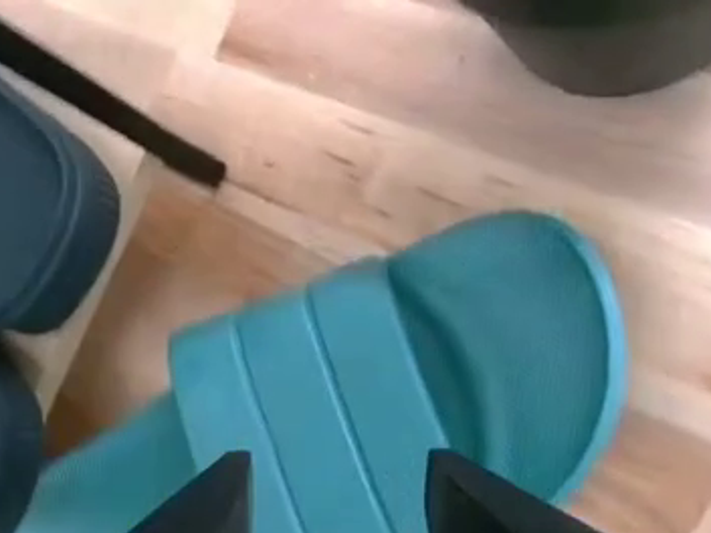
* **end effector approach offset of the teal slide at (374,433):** 7.4 centimetres
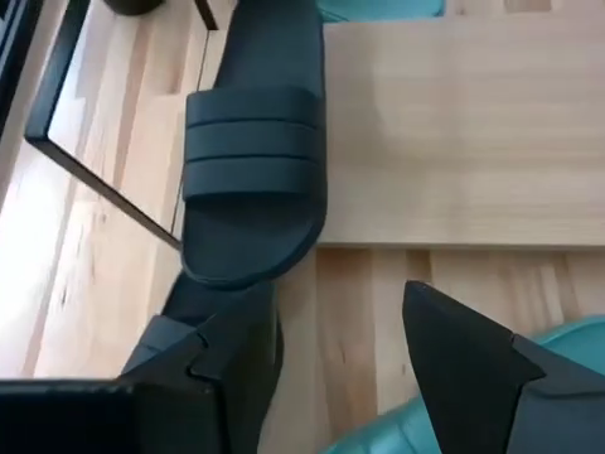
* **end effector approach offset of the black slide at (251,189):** 14.1 centimetres
